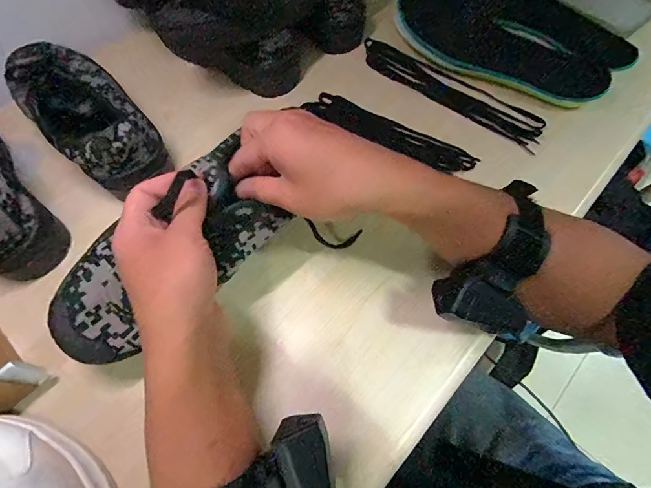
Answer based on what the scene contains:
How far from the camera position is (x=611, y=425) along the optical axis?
0.759 m

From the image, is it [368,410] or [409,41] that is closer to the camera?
[368,410]

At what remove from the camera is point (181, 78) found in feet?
1.602

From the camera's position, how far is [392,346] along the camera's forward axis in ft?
1.050

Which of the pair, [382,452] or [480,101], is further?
[480,101]

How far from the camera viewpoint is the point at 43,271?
14.51 inches

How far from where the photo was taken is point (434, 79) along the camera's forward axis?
470 millimetres

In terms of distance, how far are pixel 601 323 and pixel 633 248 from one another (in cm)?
6.3

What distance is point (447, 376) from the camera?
30.9 cm

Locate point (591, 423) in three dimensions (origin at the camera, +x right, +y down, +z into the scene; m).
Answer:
(0.533, 0.360, 0.777)

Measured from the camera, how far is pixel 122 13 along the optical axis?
0.490 meters

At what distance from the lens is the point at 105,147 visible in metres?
0.336

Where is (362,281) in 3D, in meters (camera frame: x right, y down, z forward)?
(0.034, 0.034, 0.349)

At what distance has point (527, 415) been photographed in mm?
497

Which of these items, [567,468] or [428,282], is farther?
[567,468]

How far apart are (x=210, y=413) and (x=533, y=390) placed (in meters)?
0.832

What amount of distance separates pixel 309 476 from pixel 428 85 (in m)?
0.431

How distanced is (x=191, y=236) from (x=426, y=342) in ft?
0.668

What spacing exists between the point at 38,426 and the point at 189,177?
0.694 feet

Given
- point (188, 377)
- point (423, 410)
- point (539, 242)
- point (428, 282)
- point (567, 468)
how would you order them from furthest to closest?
1. point (567, 468)
2. point (428, 282)
3. point (423, 410)
4. point (539, 242)
5. point (188, 377)

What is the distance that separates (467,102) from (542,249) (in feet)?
0.819

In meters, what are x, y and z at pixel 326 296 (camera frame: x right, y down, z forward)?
(0.000, 0.046, 0.341)

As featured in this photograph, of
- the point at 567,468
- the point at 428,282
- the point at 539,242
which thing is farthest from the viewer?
the point at 567,468
